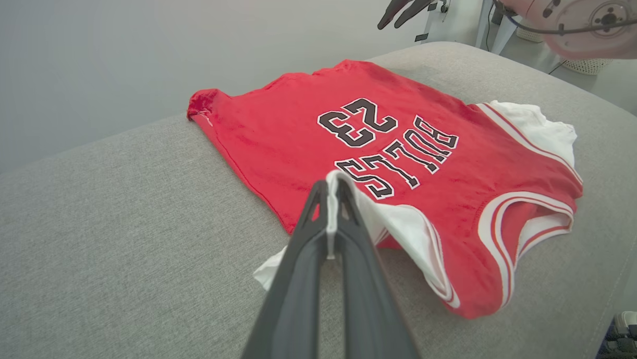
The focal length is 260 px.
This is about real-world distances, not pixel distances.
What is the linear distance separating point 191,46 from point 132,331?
1.712ft

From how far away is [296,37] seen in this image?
61.3cm

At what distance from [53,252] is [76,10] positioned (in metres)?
0.41

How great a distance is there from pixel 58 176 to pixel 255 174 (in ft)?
0.74

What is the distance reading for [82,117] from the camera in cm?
48.4

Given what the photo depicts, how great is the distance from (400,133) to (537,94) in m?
0.32

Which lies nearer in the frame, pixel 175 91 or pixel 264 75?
pixel 175 91

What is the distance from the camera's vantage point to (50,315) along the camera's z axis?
0.18 m

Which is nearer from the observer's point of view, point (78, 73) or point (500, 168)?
point (500, 168)

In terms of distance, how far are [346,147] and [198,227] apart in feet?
0.58

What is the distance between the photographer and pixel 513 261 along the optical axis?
0.658 ft

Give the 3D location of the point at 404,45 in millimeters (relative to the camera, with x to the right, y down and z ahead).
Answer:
(289, -455, 833)

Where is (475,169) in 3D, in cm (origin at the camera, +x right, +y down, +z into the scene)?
(17.9, -1.1, 28.6)

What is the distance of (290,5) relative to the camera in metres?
0.56

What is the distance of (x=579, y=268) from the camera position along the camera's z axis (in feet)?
0.75

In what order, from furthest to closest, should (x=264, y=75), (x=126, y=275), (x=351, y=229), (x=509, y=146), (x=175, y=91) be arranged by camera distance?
(x=264, y=75) > (x=175, y=91) > (x=509, y=146) > (x=126, y=275) > (x=351, y=229)

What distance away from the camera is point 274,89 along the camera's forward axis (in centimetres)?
38.5

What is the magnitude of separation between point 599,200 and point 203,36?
0.69m

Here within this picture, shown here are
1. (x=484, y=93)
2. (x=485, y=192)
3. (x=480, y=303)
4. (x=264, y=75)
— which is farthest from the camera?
(x=264, y=75)

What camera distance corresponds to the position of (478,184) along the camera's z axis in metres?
0.27

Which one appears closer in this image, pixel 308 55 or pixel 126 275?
pixel 126 275

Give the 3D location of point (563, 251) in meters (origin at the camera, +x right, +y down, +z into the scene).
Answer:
(0.238, 0.070, 0.237)

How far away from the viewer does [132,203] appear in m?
0.24
